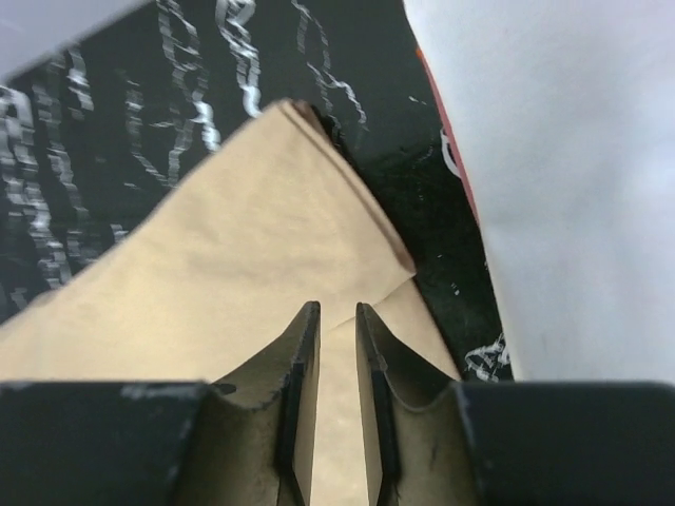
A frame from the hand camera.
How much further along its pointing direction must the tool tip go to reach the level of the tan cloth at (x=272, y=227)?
7.7 cm.

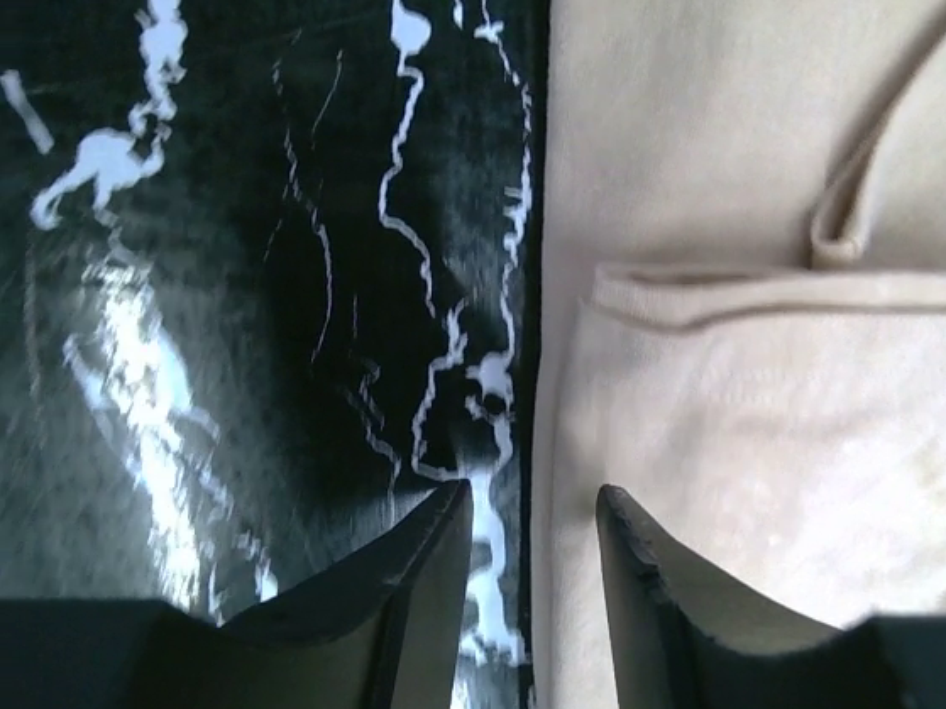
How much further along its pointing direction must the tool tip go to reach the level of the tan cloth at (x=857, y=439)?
1.5 cm.

